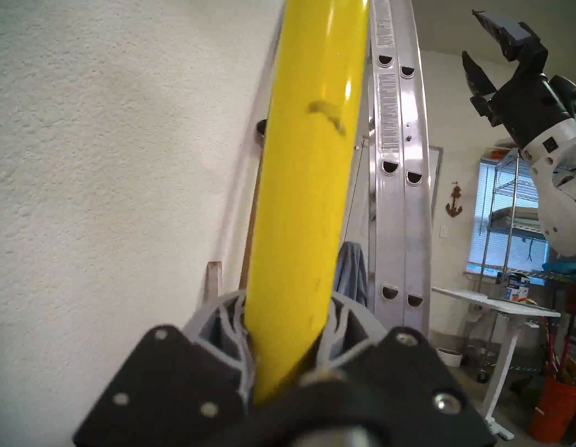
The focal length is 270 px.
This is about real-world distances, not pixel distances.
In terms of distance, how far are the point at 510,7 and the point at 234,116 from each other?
9.858 ft

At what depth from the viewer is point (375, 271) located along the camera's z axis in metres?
0.658

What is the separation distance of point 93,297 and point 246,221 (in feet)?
1.178

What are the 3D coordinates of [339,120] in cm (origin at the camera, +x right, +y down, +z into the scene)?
(1.6, -3.2, 8.1)

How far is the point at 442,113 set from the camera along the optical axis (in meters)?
2.703

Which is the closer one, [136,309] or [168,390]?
[168,390]

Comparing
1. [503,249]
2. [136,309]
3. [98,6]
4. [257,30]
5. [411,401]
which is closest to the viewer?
[411,401]

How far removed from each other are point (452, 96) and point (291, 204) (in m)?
3.441

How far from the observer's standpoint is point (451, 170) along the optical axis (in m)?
2.684

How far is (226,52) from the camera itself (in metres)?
0.371

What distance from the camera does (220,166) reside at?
0.429m

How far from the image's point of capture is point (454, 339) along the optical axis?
8.311ft

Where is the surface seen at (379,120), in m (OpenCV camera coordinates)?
(0.237, -0.264, 0.668)

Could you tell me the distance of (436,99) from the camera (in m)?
2.715

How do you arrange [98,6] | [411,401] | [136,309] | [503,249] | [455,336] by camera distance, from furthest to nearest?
[455,336], [503,249], [136,309], [98,6], [411,401]

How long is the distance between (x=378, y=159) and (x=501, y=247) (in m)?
2.582

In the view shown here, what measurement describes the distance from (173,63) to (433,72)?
3364mm

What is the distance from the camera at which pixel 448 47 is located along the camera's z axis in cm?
255.9

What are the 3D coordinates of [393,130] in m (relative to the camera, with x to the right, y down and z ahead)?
(0.270, -0.236, 0.660)

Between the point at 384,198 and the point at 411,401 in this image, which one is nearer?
the point at 411,401

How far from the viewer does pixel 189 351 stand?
7.2 cm

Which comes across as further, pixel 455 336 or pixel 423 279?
pixel 455 336

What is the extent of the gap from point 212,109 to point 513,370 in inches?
115.12
